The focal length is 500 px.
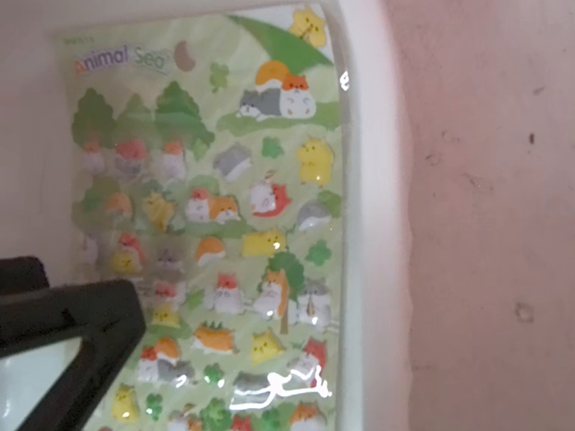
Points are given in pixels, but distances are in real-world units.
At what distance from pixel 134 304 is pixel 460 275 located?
89 mm

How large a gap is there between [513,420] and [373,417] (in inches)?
2.44

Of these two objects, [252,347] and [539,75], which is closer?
[539,75]

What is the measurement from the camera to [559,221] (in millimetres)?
111

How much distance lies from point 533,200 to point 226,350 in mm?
94

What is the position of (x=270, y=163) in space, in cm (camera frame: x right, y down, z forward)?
(-0.4, -1.4, 14.2)

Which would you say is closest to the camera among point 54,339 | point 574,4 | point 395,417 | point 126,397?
point 395,417

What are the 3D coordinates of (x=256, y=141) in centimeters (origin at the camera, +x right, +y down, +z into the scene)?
(-0.8, -2.0, 14.3)

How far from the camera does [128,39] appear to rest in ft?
0.524

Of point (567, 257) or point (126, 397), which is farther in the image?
point (126, 397)

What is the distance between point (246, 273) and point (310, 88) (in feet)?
0.171

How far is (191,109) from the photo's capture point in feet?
0.500

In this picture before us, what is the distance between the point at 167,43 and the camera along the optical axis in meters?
0.154

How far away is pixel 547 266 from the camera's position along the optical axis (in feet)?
0.369

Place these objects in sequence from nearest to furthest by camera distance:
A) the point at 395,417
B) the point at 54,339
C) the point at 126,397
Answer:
the point at 395,417 < the point at 54,339 < the point at 126,397

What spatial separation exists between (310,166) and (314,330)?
4.2 centimetres

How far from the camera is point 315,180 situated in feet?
0.448

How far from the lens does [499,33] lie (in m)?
0.118

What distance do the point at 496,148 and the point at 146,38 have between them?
0.349 feet

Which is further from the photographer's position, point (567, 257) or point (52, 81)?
point (52, 81)

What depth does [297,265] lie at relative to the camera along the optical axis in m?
0.141

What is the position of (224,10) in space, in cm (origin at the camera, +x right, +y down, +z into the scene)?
(-1.7, -5.5, 14.5)

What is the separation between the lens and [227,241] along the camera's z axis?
150 millimetres
